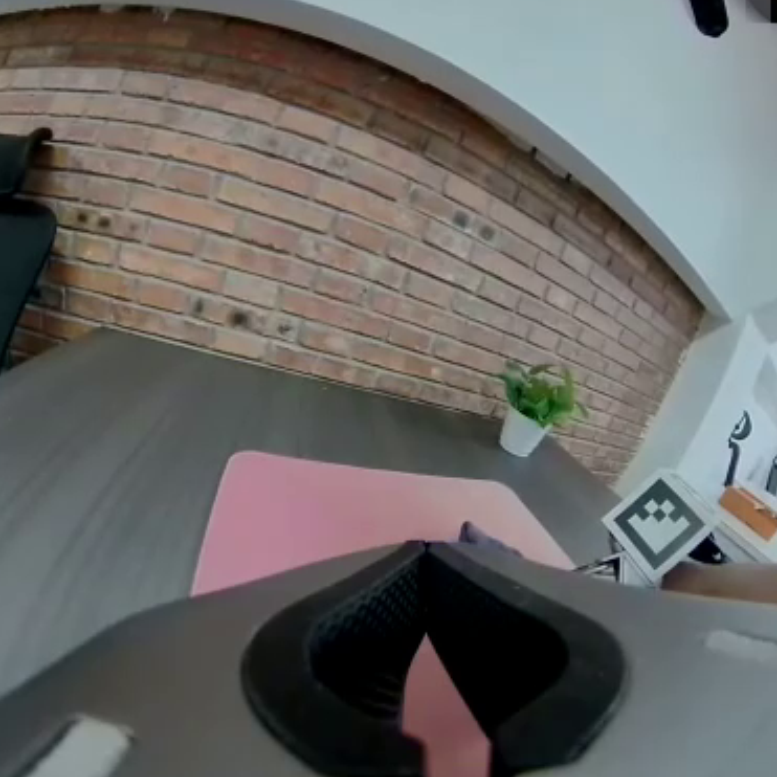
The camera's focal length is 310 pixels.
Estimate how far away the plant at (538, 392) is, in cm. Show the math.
True size ≈ 15.0 cm
Endpoints: (511, 403), (572, 380)
Apparent size = √((572 − 511)² + (403 − 380)²) = 65 px
Distance from the camera = focal length × true size / apparent size = 310 × 15.0 / 65 = 71.5 cm
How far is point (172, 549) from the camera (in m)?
0.21
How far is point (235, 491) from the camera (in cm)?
30.4
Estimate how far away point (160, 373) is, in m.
0.44
